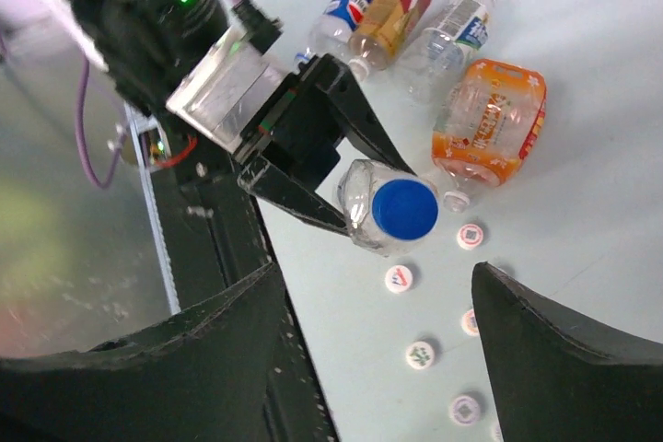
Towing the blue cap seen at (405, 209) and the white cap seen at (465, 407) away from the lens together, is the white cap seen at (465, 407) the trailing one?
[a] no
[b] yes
a
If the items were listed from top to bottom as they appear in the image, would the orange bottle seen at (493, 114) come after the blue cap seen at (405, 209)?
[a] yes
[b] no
b
